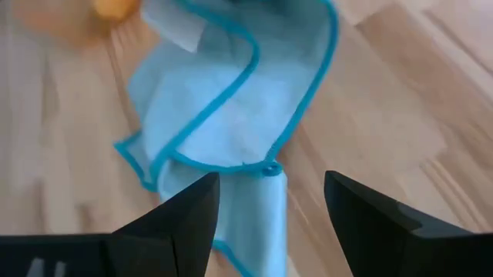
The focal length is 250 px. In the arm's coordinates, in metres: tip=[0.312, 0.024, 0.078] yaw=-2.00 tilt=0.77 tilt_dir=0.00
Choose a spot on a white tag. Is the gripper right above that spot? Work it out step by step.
White tag: at (179, 25)
Going straight down, the gripper lands at: (306, 197)
Offset right in the image: about -0.080 m
Offset up in the image: about 0.129 m
Image right, in the arm's axes = (cos(yaw), sin(yaw)) = (cos(-2.00), sin(-2.00)) = (-0.416, -0.909)
Image up, in the arm's axes = (-sin(yaw), cos(yaw)) = (0.909, -0.416)
Move = offset right * image right + offset up * image up = -0.080 * (-0.416, -0.909) + 0.129 * (0.909, -0.416) = (0.151, 0.019) m
Goal = tip + move = (0.312, 0.024) + (0.151, 0.019) = (0.463, 0.043) m
Distance to move = sqrt(0.151^2 + 0.019^2) = 0.152 m
Lined up (within 0.02 m)? 0.152 >= 0.02, so no
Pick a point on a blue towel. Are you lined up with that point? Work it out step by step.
Blue towel: at (221, 97)
Going straight down, the gripper lands at: (306, 197)
Offset right in the image: about -0.061 m
Offset up in the image: about 0.083 m
Image right, in the arm's axes = (cos(yaw), sin(yaw)) = (cos(-2.00), sin(-2.00)) = (-0.416, -0.909)
Image up, in the arm's axes = (-sin(yaw), cos(yaw)) = (0.909, -0.416)
Move = offset right * image right + offset up * image up = -0.061 * (-0.416, -0.909) + 0.083 * (0.909, -0.416) = (0.101, 0.021) m
Goal = tip + move = (0.312, 0.024) + (0.101, 0.021) = (0.413, 0.045) m
Distance to move = sqrt(0.101^2 + 0.021^2) = 0.103 m
Lined up (within 0.02 m)? 0.103 >= 0.02, so no
